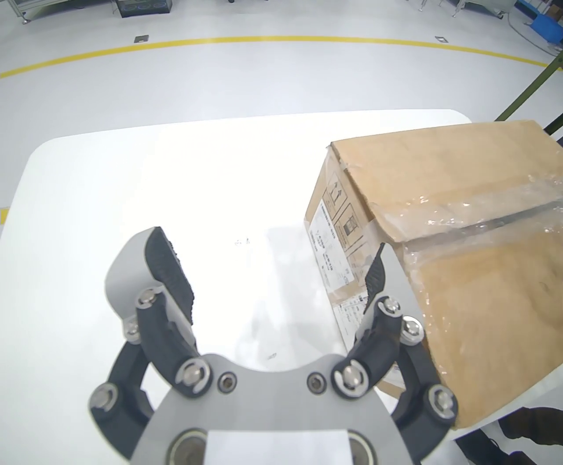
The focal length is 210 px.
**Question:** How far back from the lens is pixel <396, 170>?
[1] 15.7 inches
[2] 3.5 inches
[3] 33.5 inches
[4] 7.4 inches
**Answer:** 4

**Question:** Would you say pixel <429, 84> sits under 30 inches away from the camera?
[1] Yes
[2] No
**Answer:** 2

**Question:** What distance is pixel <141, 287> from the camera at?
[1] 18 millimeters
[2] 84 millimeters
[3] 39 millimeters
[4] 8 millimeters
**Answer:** 2

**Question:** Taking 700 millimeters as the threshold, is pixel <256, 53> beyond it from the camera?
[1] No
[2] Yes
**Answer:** 2

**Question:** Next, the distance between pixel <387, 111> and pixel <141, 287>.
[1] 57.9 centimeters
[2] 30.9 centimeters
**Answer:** 1

